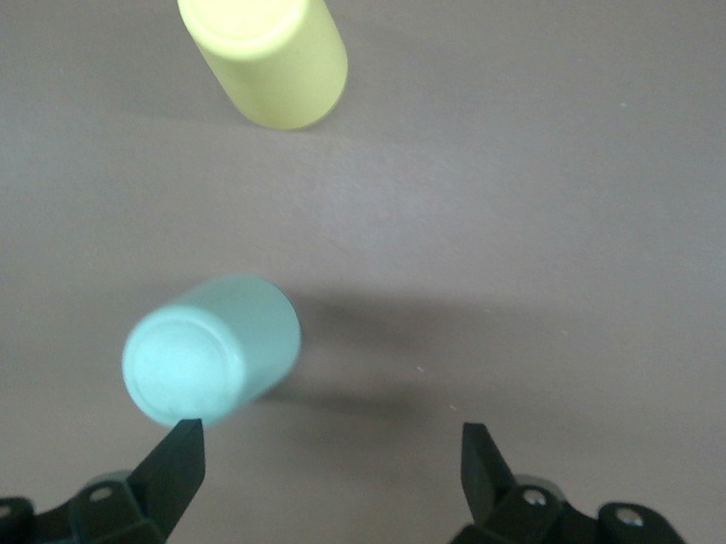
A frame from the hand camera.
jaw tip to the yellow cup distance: 0.159 meters
